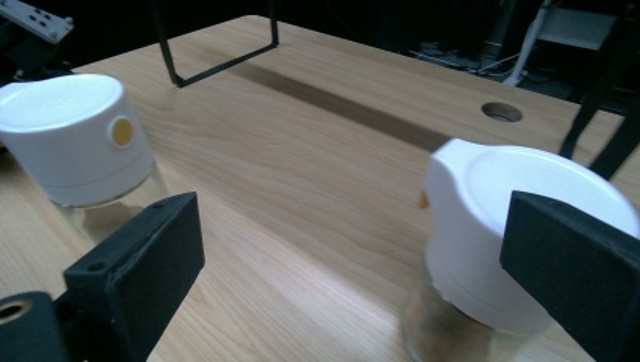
Of the point at (231,252) and the point at (222,172), the lower depth value goes to the point at (231,252).
Of the point at (216,58) and the point at (187,104), the lower depth value goes to the point at (187,104).
Of the point at (203,77) and the point at (230,122), the lower depth value goes to the point at (230,122).
As the crow flies, the point at (261,104) to the point at (216,58) is 5.9 inches.
The range from the camera to the point at (261,104) is 14.7 inches.
